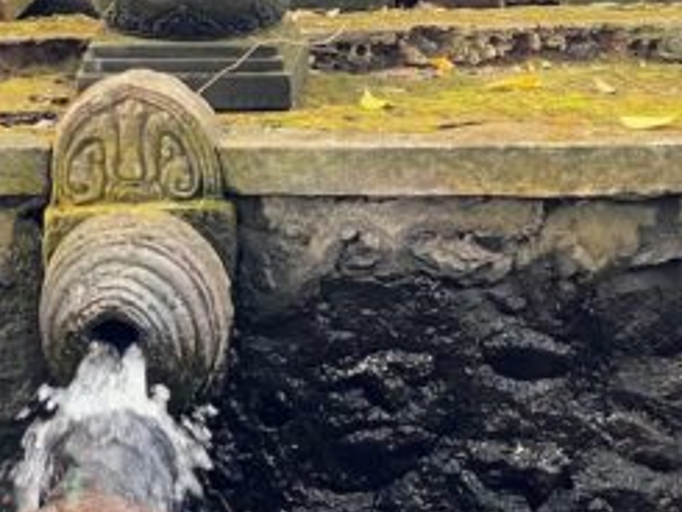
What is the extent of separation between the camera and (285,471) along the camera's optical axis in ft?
27.6

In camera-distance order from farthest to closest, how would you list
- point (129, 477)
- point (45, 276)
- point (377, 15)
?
point (377, 15)
point (45, 276)
point (129, 477)

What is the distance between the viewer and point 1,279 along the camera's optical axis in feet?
27.1

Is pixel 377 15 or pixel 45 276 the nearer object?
pixel 45 276

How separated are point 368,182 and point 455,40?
120 cm

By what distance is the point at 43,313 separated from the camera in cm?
780

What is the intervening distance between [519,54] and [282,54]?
3.14 ft

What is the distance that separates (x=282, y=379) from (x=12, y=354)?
709 millimetres

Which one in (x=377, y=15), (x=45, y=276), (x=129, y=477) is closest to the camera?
(x=129, y=477)

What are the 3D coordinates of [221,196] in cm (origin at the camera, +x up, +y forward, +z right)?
(15, 809, -31)

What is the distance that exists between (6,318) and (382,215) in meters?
1.03

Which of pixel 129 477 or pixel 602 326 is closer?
pixel 129 477

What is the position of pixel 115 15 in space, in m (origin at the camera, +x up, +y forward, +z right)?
(0.64, 8.49, -0.60)

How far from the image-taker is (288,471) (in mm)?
8416

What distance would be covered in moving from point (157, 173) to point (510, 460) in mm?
1242

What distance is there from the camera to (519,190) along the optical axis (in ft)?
26.4

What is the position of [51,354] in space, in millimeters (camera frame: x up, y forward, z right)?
(-243, 7779, -709)

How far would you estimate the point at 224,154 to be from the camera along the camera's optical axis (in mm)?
8088

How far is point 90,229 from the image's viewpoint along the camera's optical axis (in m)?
7.83

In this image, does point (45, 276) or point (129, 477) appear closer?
point (129, 477)

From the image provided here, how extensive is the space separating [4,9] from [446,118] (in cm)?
177

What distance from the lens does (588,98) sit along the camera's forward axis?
8611mm

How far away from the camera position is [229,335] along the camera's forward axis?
802 cm
